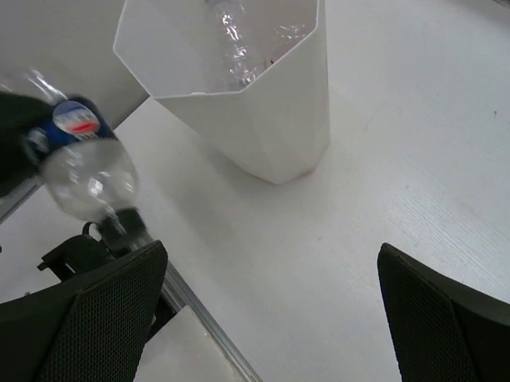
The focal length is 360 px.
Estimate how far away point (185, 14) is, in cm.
42.2
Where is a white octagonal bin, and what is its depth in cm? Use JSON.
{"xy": [270, 126], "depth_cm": 38.1}
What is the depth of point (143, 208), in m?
0.633
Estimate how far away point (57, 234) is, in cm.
65.6
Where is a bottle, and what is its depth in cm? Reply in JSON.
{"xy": [88, 172], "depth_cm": 25.5}
